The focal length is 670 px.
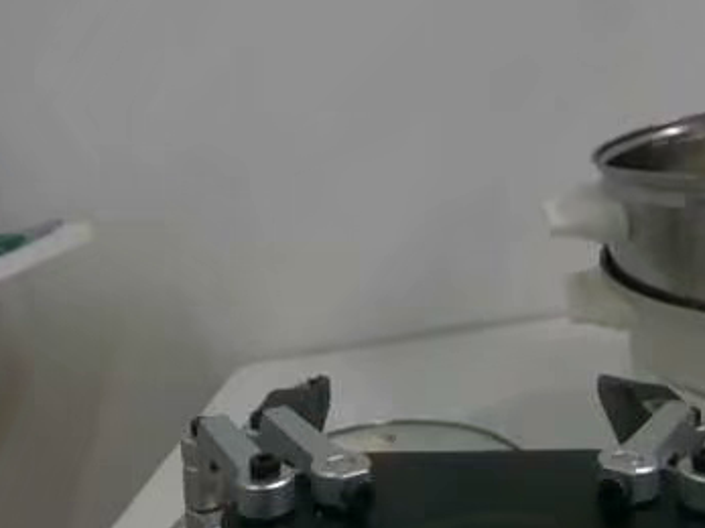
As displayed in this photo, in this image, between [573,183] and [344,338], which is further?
[344,338]

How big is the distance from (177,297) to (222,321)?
0.206ft

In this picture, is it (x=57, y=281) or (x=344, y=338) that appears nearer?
(x=344, y=338)

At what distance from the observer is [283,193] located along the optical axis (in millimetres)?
788

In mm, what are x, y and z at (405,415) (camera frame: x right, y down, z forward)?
(50, 138, 618)

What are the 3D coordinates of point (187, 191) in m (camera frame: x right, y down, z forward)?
(-0.191, -0.086, 0.813)

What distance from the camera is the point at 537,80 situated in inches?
27.23

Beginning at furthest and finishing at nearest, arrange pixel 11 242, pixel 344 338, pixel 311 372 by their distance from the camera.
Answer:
pixel 344 338
pixel 311 372
pixel 11 242

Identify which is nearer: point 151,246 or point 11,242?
point 11,242

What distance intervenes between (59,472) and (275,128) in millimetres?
567

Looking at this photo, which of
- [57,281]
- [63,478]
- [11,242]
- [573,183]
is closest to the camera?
[11,242]

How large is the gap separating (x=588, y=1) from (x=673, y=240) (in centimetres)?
41.6

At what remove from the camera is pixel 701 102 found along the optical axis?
66.0cm

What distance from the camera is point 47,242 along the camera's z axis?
66.0cm

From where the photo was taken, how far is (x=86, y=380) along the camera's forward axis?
916 mm

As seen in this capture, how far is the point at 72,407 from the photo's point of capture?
93.2cm

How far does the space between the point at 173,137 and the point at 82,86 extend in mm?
122

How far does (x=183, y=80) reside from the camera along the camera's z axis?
30.62 inches

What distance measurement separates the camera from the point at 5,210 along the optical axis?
871mm

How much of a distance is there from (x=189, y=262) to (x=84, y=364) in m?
0.210

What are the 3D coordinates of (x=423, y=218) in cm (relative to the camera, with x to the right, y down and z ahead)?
(8.3, -5.2, 76.1)

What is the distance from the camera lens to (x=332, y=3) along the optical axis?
2.356 ft

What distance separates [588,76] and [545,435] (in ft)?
1.247
